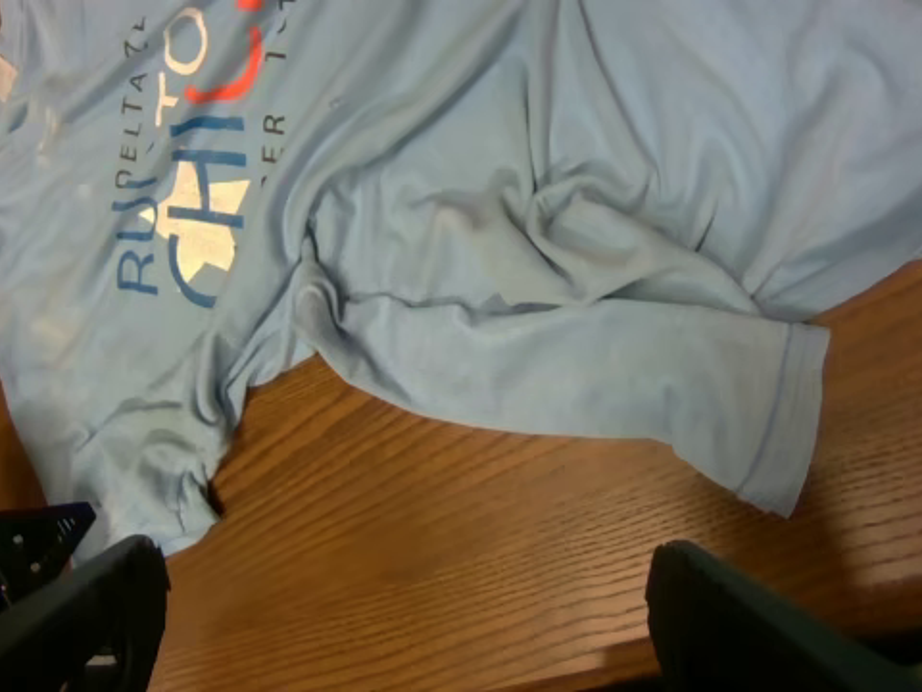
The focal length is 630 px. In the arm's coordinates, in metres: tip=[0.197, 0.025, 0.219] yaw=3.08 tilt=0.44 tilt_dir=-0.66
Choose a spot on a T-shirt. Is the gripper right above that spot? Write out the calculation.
T-shirt: at (529, 202)
Going straight down, the gripper lands at: (580, 334)
Error right in the image ≈ -0.028 m
Error up in the image ≈ 0.063 m
Image right, in the arm's axes = (cos(yaw), sin(yaw)) = (cos(3.08), sin(3.08)) = (-0.998, 0.062)
Image up, in the arm's axes = (-sin(yaw), cos(yaw)) = (-0.062, -0.998)
Move = error right · image right + error up · image up = -0.028 · (-0.998, 0.062) + 0.063 · (-0.062, -0.998) = (0.024, -0.065) m
Goal = tip + move = (0.197, 0.025) + (0.024, -0.065) = (0.221, -0.040) m
Length of the move = √(0.024² + (-0.065)²) = 0.069 m
Lined up (within 0.02 m)? 0.069 ≥ 0.02, so no
